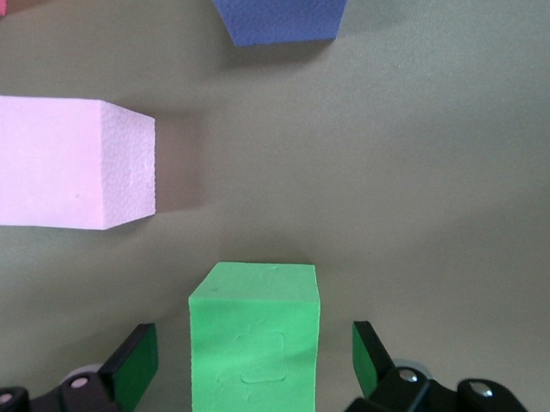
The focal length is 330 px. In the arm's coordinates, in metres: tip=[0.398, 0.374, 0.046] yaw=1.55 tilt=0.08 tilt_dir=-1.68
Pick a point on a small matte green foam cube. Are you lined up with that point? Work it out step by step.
Small matte green foam cube: at (255, 336)
Going straight down, the gripper lands at: (255, 328)
Gap right in the picture ≈ 0.002 m
Gap up in the picture ≈ 0.001 m
Picture right, in the arm's axes = (cos(yaw), sin(yaw)) = (cos(1.55), sin(1.55)) = (0.021, 1.000)
Picture up, in the arm's axes = (-sin(yaw), cos(yaw)) = (-1.000, 0.021)
Move = gap right × picture right + gap up × picture up = 0.002 × (0.021, 1.000) + 0.001 × (-1.000, 0.021) = (-0.001, 0.002) m
Target = tip + move = (0.398, 0.374) + (-0.001, 0.002) = (0.397, 0.376) m
Length of the move = √((-0.001)² + 0.002²) = 0.002 m
Lined up (within 0.02 m)? 0.002 < 0.02, so yes
